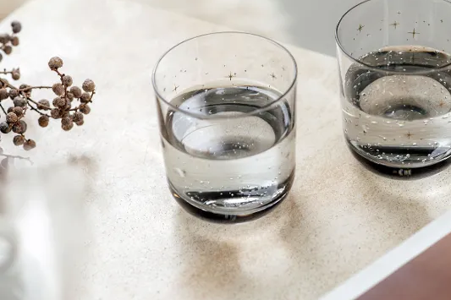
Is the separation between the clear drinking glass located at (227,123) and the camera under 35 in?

yes

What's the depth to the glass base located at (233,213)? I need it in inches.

~26.3 in

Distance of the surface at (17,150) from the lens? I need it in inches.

~29.6 in

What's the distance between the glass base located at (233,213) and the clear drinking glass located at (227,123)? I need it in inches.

~2.2 in

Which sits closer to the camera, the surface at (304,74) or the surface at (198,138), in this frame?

the surface at (198,138)

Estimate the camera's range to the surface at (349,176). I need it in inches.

~28.1 in

